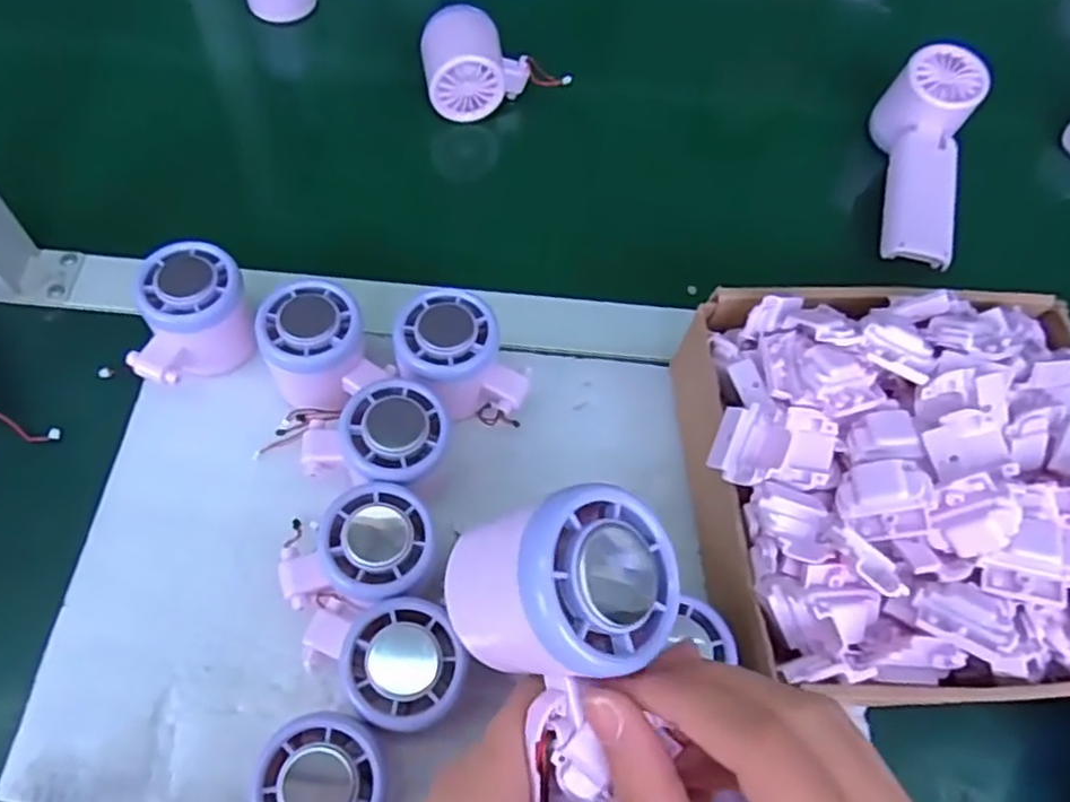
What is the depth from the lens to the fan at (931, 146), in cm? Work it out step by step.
Edge pixels: (943, 43), (894, 259)
Actual size across the view ≈ 14.8 cm
Size in pixels = sqrt((943 - 894)^2 + (259 - 43)^2) = 221 px
Focal length ≈ 730 px
Distance from the camera = focal length * actual size / size in pixels = 730 * 14.8 / 221 = 48.9 cm
